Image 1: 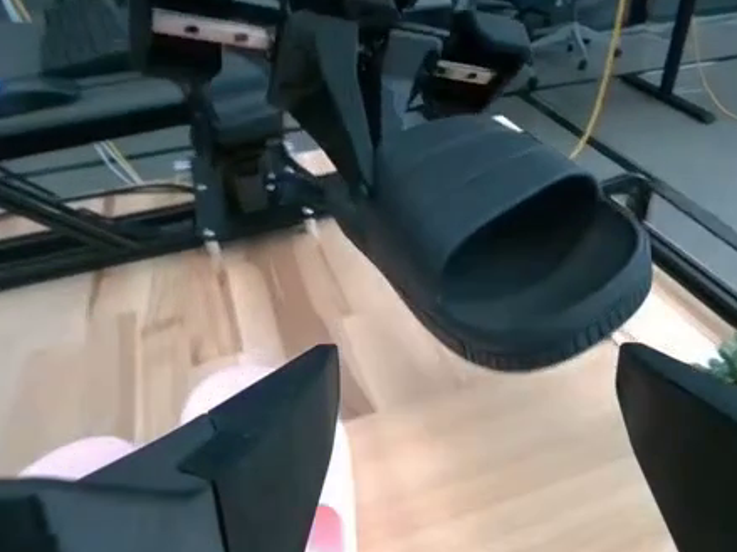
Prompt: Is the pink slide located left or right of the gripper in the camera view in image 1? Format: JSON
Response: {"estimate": "left"}

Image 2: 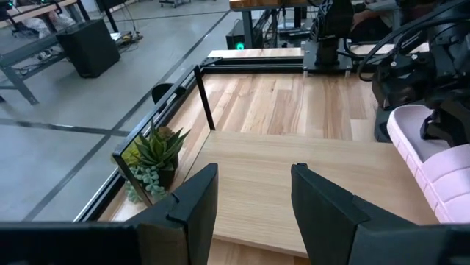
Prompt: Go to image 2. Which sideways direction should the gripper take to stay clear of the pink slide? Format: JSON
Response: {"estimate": "left"}

